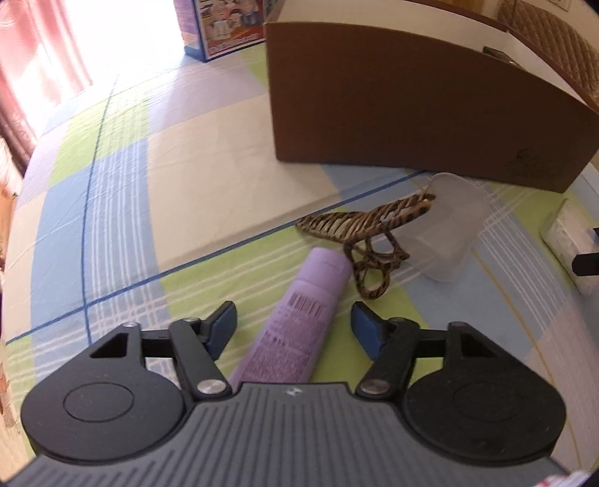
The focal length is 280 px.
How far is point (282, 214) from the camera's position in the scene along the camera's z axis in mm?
203

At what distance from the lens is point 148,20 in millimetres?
834

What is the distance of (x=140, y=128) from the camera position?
0.27 metres

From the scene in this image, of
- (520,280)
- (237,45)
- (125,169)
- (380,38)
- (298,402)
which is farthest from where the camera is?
(237,45)

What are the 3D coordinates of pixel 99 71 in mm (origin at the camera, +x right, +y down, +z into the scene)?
(-885, -761, 855)

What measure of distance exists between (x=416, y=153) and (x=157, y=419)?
0.23 meters

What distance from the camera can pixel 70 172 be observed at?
240 millimetres

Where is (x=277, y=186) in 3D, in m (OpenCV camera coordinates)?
(-0.013, -0.042, 0.216)

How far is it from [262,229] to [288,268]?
3.6 cm

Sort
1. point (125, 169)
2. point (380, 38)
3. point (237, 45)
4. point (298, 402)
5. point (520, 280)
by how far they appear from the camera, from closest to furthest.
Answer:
point (298, 402) < point (380, 38) < point (520, 280) < point (125, 169) < point (237, 45)

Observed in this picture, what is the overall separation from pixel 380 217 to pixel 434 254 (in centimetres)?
7.6

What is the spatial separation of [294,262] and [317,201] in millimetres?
53

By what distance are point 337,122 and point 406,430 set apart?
0.19m

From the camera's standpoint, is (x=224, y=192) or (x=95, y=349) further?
(x=224, y=192)

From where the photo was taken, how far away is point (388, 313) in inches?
6.41

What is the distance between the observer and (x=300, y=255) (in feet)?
0.61

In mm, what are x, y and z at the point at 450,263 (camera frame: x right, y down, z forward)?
(111, 17, 177)

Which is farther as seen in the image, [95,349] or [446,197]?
[446,197]

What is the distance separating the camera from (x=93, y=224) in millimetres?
202

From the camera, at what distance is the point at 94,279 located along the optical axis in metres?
0.18

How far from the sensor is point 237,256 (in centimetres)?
18.6

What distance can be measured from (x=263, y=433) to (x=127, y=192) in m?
0.24

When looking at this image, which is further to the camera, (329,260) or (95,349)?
(329,260)
